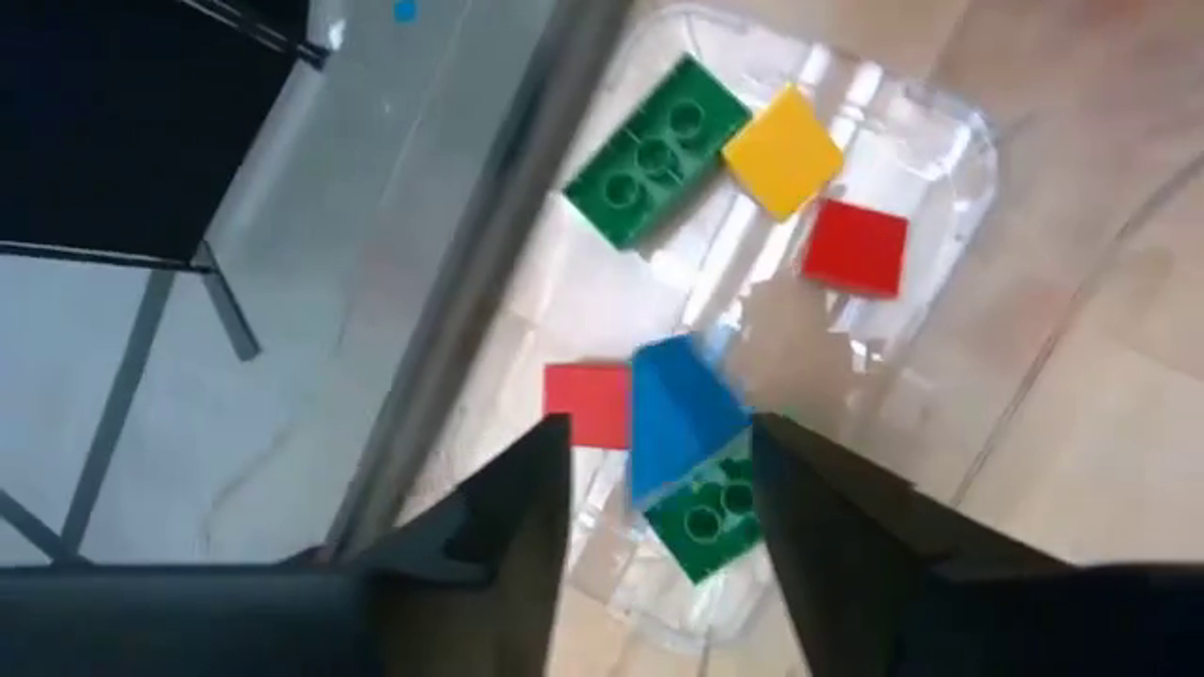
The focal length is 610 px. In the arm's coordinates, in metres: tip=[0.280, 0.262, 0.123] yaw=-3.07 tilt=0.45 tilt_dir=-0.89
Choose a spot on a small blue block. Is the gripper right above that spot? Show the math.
Small blue block: pixel (672, 418)
Going straight down, the gripper lands at: (719, 406)
Offset right in the image ≈ -0.015 m
Offset up in the image ≈ -0.004 m
Image right, in the arm's axes = (cos(yaw), sin(yaw)) = (cos(-3.07), sin(-3.07)) = (-0.997, -0.072)
Image up, in the arm's axes = (-sin(yaw), cos(yaw)) = (0.072, -0.997)
Move = offset right * image right + offset up * image up = -0.015 * (-0.997, -0.072) + (-0.004) * (0.072, -0.997) = (0.015, 0.005) m
New position = tip + move = (0.280, 0.262) + (0.015, 0.005) = (0.295, 0.267) m
Length of the move = sqrt(0.015^2 + 0.005^2) = 0.016 m
Lined up (within 0.02 m)? 0.016 < 0.02, so yes
